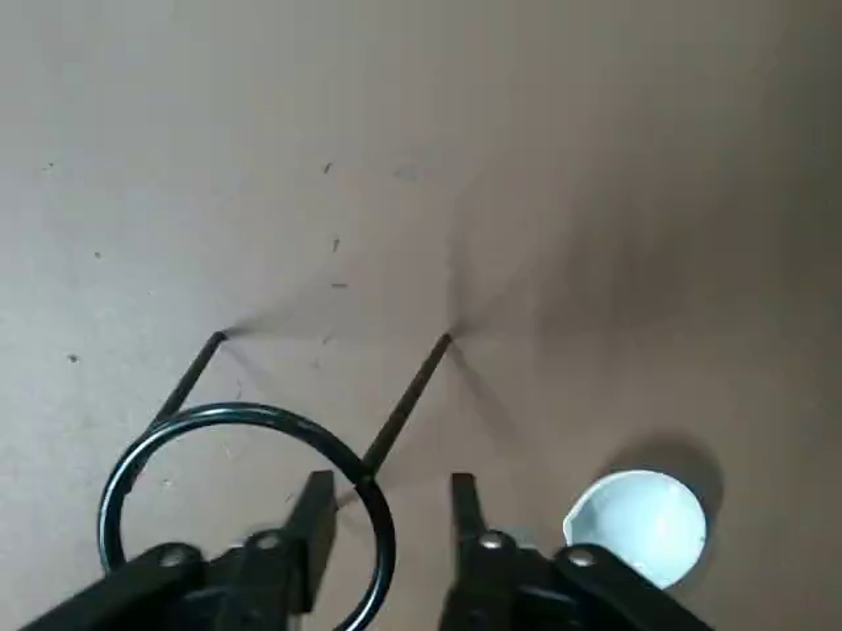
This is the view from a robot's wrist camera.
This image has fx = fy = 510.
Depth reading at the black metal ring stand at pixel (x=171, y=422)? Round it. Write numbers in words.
Fourteen centimetres

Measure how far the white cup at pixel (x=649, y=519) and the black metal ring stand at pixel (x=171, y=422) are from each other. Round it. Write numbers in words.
Twenty-three centimetres

